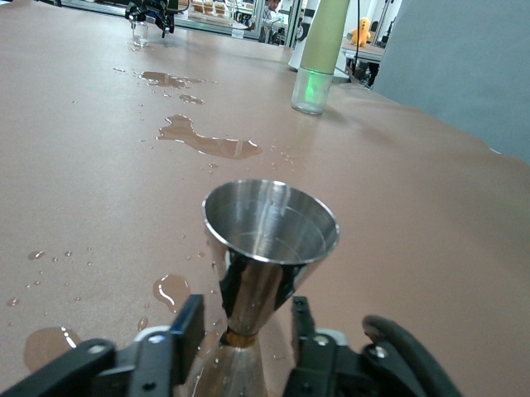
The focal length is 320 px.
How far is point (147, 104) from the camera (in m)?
0.534
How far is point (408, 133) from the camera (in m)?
0.691
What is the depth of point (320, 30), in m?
0.603
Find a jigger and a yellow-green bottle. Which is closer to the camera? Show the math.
Jigger: pixel (271, 231), depth ≈ 13.5 cm
Yellow-green bottle: pixel (325, 36), depth ≈ 60.5 cm
Depths: 13.5 < 60.5
Answer: jigger
